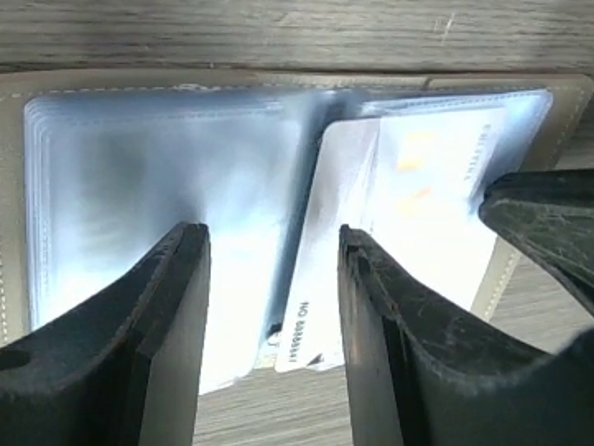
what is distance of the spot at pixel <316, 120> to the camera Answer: 15.0 centimetres
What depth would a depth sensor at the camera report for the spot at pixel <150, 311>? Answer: 9.6 centimetres
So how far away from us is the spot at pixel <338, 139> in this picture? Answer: 15.3 centimetres
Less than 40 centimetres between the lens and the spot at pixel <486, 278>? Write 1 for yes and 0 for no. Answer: 1
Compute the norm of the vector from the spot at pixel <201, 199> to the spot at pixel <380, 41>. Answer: 5.5 centimetres
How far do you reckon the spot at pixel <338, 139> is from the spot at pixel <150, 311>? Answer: 7.3 centimetres
